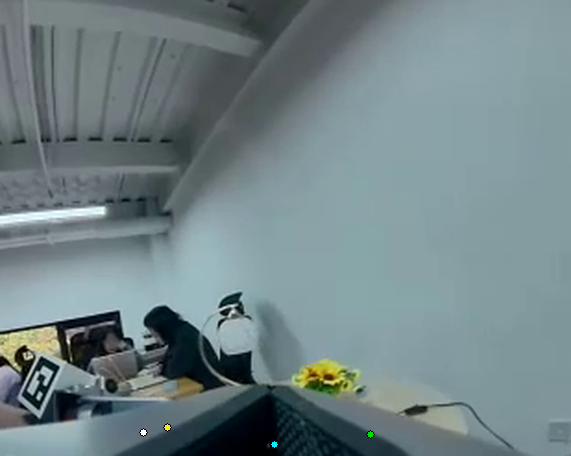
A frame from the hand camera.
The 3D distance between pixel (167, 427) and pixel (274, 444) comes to 4.1 centimetres.
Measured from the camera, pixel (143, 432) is 5.0 centimetres away.
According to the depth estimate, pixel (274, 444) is 7.8 centimetres from the camera.
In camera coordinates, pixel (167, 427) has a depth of 5.4 centimetres.
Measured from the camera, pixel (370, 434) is 5.4 centimetres away.
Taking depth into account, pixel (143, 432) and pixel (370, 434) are 5.1 centimetres apart.
